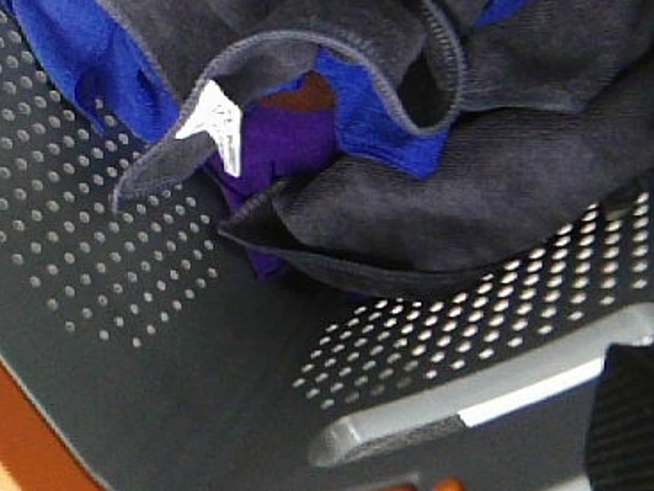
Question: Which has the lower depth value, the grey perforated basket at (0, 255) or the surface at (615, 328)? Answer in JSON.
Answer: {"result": "surface at (615, 328)"}

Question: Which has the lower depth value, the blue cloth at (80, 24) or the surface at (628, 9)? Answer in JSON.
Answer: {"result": "surface at (628, 9)"}

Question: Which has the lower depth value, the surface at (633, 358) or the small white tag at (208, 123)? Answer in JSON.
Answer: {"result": "surface at (633, 358)"}

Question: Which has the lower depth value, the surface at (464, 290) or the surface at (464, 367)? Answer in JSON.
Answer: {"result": "surface at (464, 367)"}

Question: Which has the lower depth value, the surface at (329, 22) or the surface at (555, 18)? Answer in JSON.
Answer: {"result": "surface at (329, 22)"}

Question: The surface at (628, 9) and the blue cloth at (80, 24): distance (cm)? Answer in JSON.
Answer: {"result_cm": 21.6}

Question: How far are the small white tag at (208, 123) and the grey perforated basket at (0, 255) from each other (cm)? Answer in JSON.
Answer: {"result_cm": 9.4}

